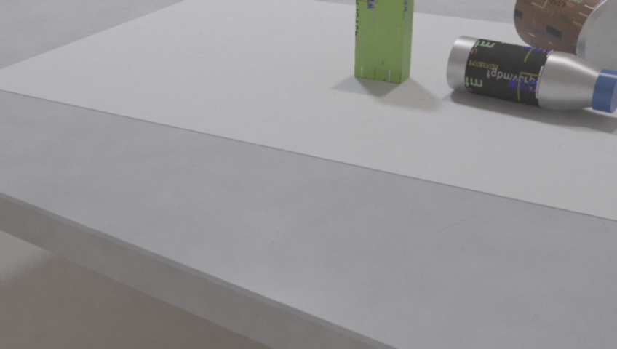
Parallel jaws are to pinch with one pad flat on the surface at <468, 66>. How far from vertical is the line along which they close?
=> about 75°
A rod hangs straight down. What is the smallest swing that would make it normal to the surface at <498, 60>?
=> about 52°
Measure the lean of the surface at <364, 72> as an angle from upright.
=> about 0°
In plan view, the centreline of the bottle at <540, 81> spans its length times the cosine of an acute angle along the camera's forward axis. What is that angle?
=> about 55°
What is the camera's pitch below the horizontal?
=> about 27°
